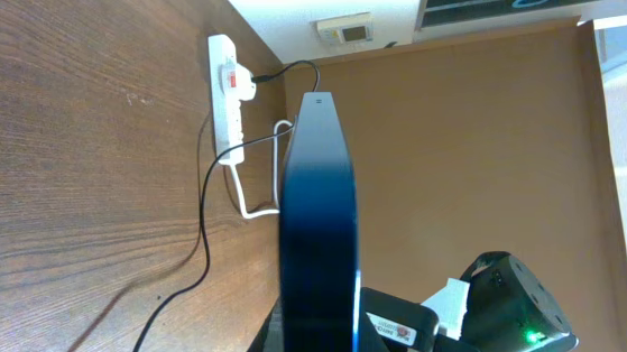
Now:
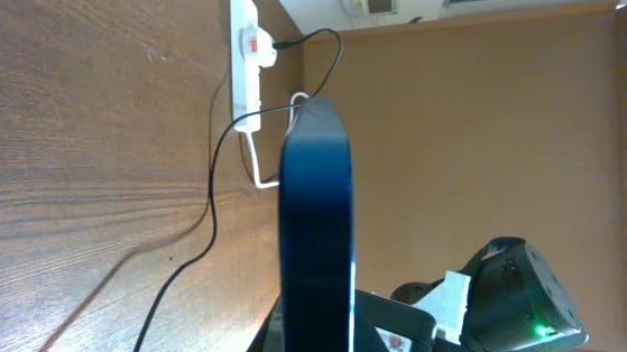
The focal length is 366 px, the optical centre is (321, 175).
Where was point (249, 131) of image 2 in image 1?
[233, 164]
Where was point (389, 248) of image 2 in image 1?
[381, 268]
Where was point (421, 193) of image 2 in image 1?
[408, 212]
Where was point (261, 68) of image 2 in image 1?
[242, 102]
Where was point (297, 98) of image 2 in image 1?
[281, 126]
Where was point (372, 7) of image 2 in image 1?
[347, 35]
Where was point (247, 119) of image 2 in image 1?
[230, 152]
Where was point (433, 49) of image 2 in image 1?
[409, 72]
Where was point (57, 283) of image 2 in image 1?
[42, 333]
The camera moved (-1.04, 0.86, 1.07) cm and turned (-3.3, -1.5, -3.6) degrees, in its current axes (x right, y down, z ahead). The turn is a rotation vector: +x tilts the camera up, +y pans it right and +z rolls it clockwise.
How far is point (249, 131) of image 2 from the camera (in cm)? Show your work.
Match in image 1: (233, 164)
Lens distortion: small
Corrected for the turn = (233, 164) rotated by (3.3, 1.5, 3.6) degrees = (244, 138)
Disparity in y = 138 - 131 = 7 px, too small to triangulate
Depth by eye ≈ 58.6 cm
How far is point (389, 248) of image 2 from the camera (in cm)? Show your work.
Match in image 1: (381, 268)
Lens distortion: small
Corrected for the turn = (381, 268) rotated by (3.3, 1.5, 3.6) degrees = (385, 250)
Disparity in x = 385 - 389 = -4 px, too small to triangulate
Depth by eye ≈ 93.7 cm
